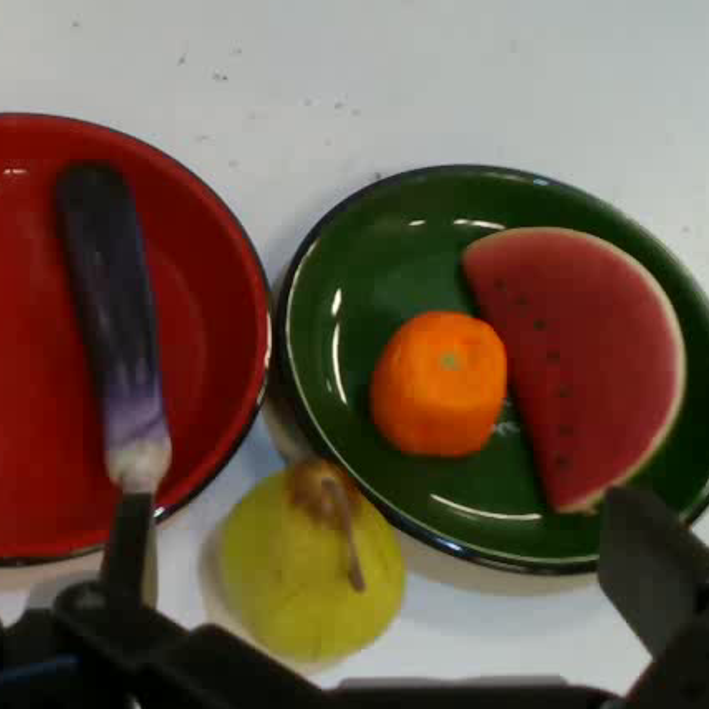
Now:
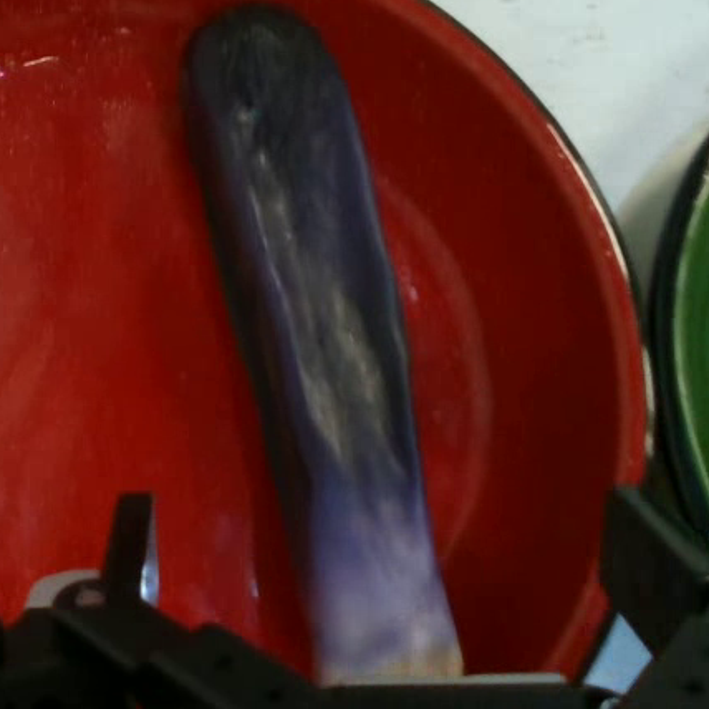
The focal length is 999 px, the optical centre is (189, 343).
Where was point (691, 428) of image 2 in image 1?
[287, 357]
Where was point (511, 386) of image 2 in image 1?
[214, 345]
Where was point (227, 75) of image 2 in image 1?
[79, 191]
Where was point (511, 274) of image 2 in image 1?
[216, 292]
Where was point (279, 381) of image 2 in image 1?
[94, 327]
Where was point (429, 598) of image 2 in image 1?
[154, 416]
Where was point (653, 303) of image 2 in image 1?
[277, 304]
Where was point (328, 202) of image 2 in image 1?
[123, 249]
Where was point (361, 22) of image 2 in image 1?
[148, 171]
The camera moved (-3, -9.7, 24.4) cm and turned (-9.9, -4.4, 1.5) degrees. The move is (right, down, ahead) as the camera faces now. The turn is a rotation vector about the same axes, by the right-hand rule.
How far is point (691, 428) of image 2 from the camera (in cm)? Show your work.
Match in image 1: (287, 357)
Lens distortion: small
With the camera's turn undone = (287, 357) rotated by (9.9, 4.4, -1.5) degrees = (365, 179)
Parallax in x = 365 - 691 = -326 px
Pixels from centre = 365 - 189 = 176 px
Depth = (focal length · move right - pixels from centre · move ahead) / parallax = (999 · (-3) - 176 · 24.4) / (-326) = (-2997 - 4294.4) / (-326) = -7291.4 / (-326) = 22.4 cm
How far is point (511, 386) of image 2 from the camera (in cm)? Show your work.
Match in image 1: (214, 345)
Lens distortion: small
With the camera's turn undone = (214, 345) rotated by (9.9, 4.4, -1.5) degrees = (290, 169)
Parallax in x = 290 - 511 = -221 px
Pixels from centre = 290 - 189 = 101 px
Depth = (focal length · move right - pixels from centre · move ahead) / parallax = (999 · (-3) - 101 · 24.4) / (-221) = (-2997 - 2464.4) / (-221) = -5461.4 / (-221) = 24.7 cm
